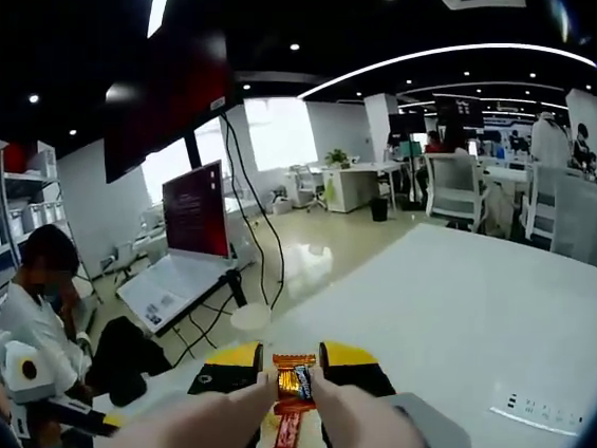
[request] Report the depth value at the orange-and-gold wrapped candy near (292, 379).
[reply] about 95mm
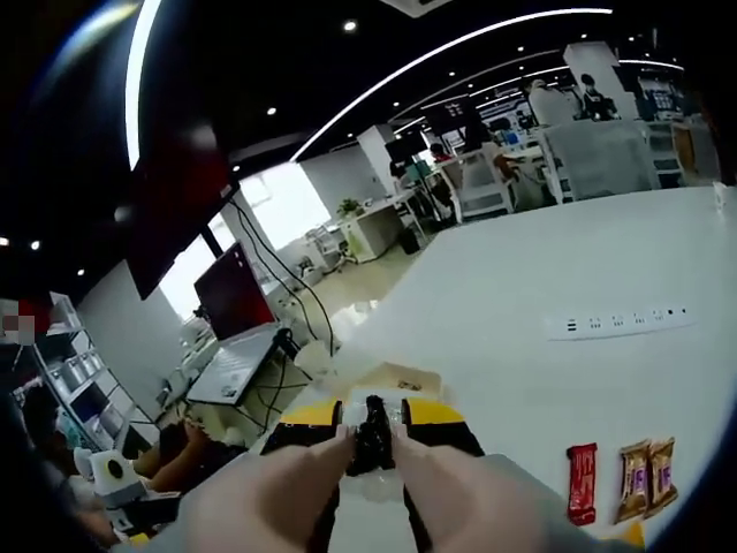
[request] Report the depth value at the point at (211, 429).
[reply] about 1715mm
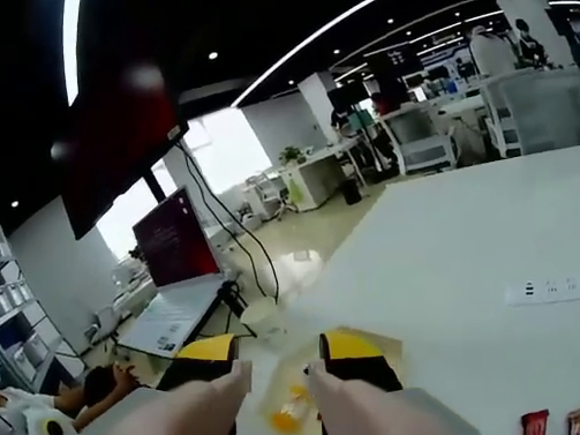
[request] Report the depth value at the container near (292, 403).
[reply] about 263mm
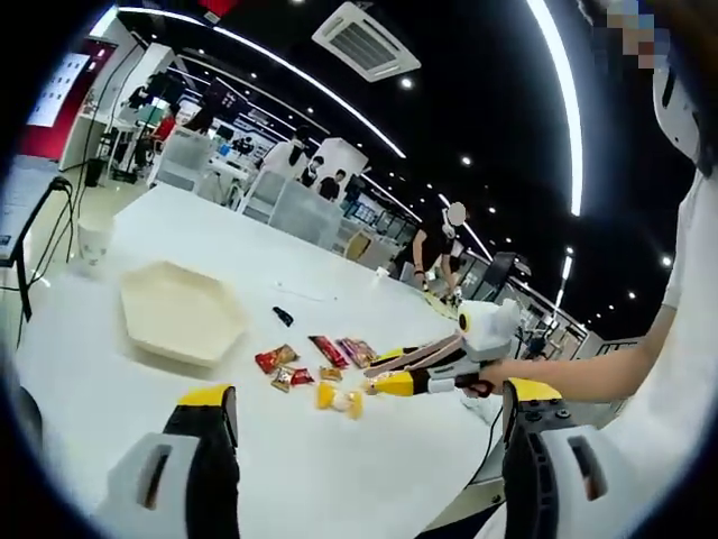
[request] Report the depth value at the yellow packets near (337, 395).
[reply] about 323mm
